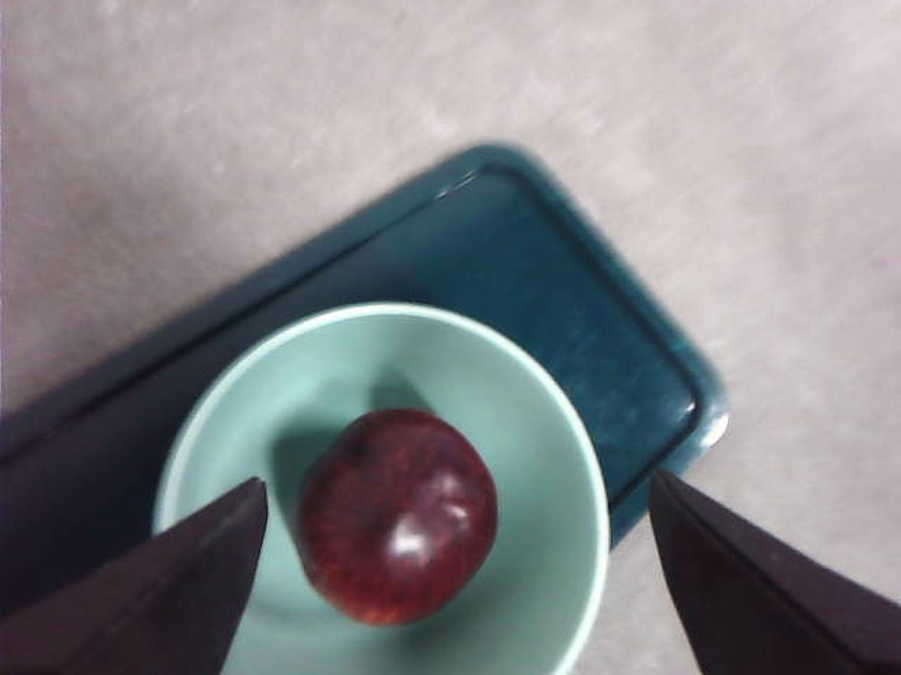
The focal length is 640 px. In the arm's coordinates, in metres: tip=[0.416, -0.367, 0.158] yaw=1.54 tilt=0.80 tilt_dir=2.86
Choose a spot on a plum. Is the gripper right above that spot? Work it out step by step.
Plum: at (397, 515)
Going straight down, the gripper lands at: (415, 528)
Error right in the image: about -0.005 m
Error up in the image: about 0.004 m
Image right, in the arm's axes = (cos(yaw), sin(yaw)) = (cos(1.54), sin(1.54)) = (0.031, 1.000)
Image up, in the arm's axes = (-sin(yaw), cos(yaw)) = (-1.000, 0.031)
Move = error right * image right + error up * image up = -0.005 * (0.031, 1.000) + 0.004 * (-1.000, 0.031) = (-0.004, -0.005) m
New position = tip + move = (0.416, -0.367) + (-0.004, -0.005) = (0.412, -0.372) m
Length of the move = sqrt((-0.004)^2 + (-0.005)^2) = 0.006 m
Lined up (within 0.02 m)? 0.006 < 0.02, so yes
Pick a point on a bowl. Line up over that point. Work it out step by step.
Bowl: at (541, 421)
Going straight down, the gripper lands at: (415, 528)
Error right in the image: about 0.041 m
Error up in the image: about 0.035 m
Image right, in the arm's axes = (cos(yaw), sin(yaw)) = (cos(1.54), sin(1.54)) = (0.031, 1.000)
Image up, in the arm's axes = (-sin(yaw), cos(yaw)) = (-1.000, 0.031)
Move = error right * image right + error up * image up = 0.041 * (0.031, 1.000) + 0.035 * (-1.000, 0.031) = (-0.034, 0.042) m
New position = tip + move = (0.416, -0.367) + (-0.034, 0.042) = (0.382, -0.325) m
Length of the move = sqrt((-0.034)^2 + 0.042^2) = 0.054 m
Lined up to begin with (within 0.02 m)? 0.054 >= 0.02, so no
